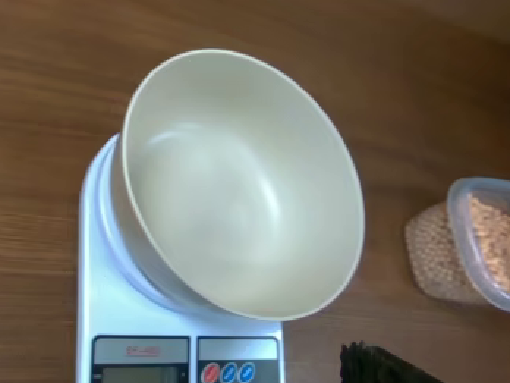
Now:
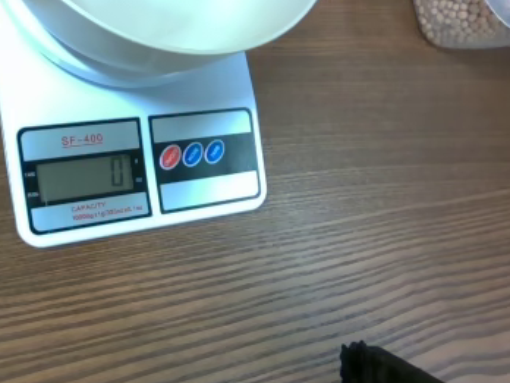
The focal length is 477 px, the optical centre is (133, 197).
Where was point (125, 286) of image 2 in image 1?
out of view
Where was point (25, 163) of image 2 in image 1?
[95, 365]
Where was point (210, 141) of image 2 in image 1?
[243, 363]
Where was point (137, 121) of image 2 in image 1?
[187, 339]
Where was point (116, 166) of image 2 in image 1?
[166, 377]
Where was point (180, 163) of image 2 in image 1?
[218, 380]
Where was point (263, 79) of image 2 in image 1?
hidden
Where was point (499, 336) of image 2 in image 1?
out of view
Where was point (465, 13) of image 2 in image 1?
[451, 278]
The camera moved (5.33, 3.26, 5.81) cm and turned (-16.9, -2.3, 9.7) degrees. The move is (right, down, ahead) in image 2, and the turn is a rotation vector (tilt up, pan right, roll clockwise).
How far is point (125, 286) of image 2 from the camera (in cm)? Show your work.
Same point in image 1: out of view, so can't triangulate
Depth ≈ 27.1 cm
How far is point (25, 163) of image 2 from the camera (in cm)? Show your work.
Same point in image 1: (95, 365)
Lens distortion: small
Without the rotation = (95, 365) rotated by (16.9, 2.3, -9.7) degrees = (132, 220)
Parallax in x = 132 - 25 = 107 px
Pixels from centre = 132 - 133 = -1 px
Depth = (focal length * move right - pixels from centre * move ahead) / parallax = (477 * 5.33 - (-1) * 5.81) / 107 = (2542.41 - (-5.81)) / 107 = 2548.22 / 107 = 23.8 cm
